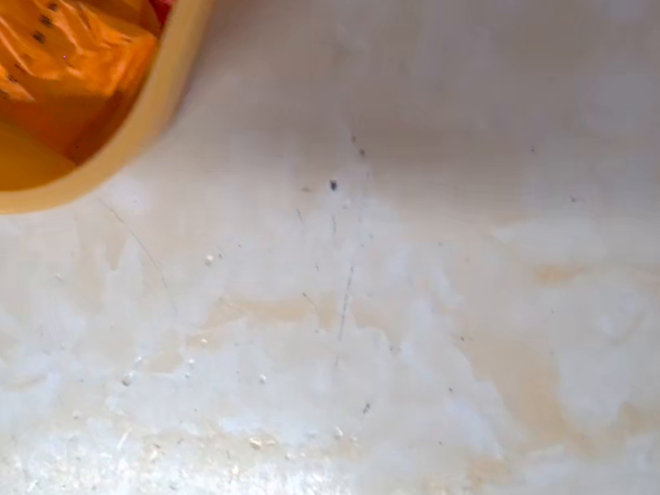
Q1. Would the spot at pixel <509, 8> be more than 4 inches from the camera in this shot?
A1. yes

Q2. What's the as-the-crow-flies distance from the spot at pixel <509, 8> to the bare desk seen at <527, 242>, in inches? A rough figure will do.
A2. 3 inches

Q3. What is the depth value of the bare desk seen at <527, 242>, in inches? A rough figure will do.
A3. 9 inches

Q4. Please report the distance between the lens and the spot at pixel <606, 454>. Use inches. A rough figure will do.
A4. 9 inches

